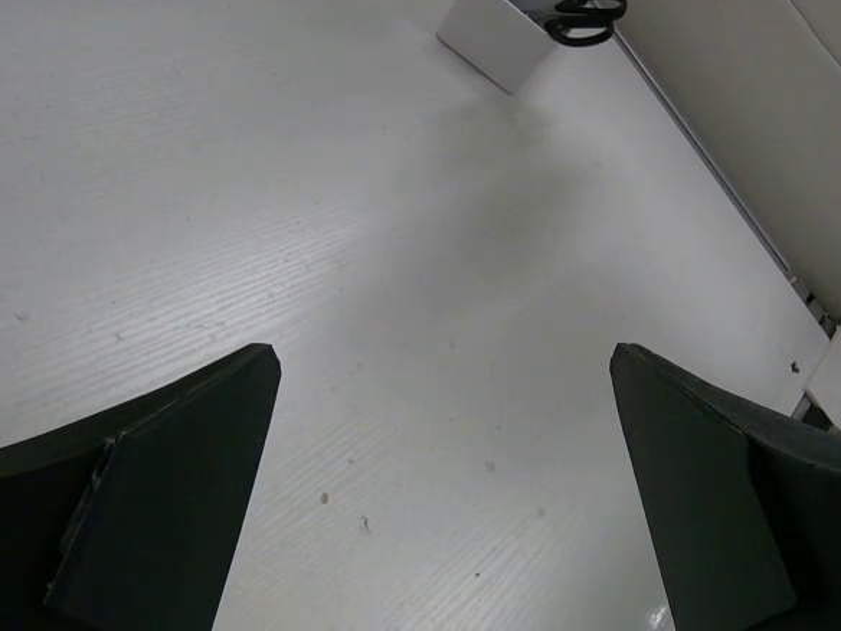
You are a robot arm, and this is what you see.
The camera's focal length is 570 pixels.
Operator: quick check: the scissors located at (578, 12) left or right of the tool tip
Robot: To grasp the scissors located at (578, 12), the jaws have to slide right.
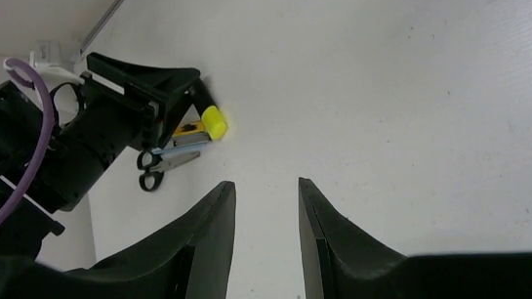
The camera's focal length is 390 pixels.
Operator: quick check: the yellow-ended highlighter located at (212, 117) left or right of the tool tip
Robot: To grasp the yellow-ended highlighter located at (212, 117), the jaws have to slide left.
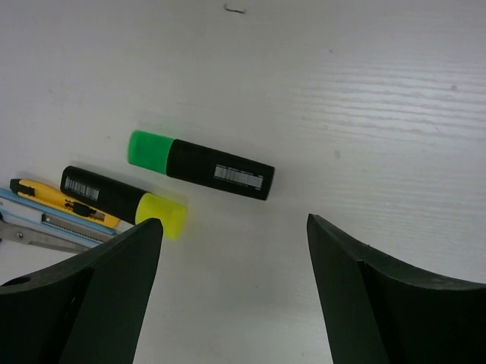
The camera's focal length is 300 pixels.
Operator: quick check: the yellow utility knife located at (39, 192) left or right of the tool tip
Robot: To grasp the yellow utility knife located at (39, 192), the jaws have to slide left.
